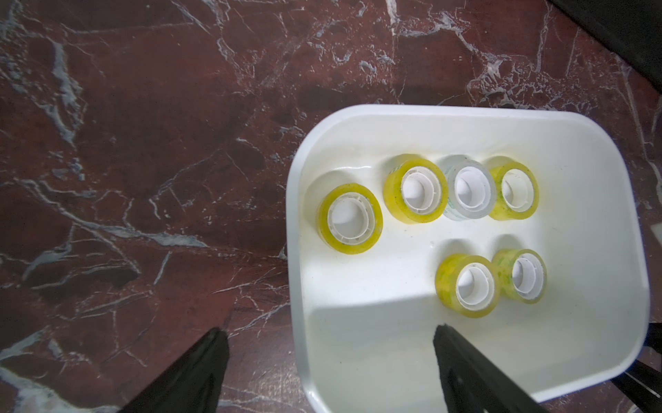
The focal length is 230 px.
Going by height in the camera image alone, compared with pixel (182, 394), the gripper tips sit higher.
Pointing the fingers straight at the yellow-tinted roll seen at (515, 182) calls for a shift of 6.6 in to the right and 0.4 in up.
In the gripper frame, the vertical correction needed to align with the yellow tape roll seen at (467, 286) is 2.5 in down.
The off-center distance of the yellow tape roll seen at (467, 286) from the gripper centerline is 4.7 in to the right.
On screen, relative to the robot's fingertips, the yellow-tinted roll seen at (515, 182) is higher.
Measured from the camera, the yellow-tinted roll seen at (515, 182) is 8.2 in away.
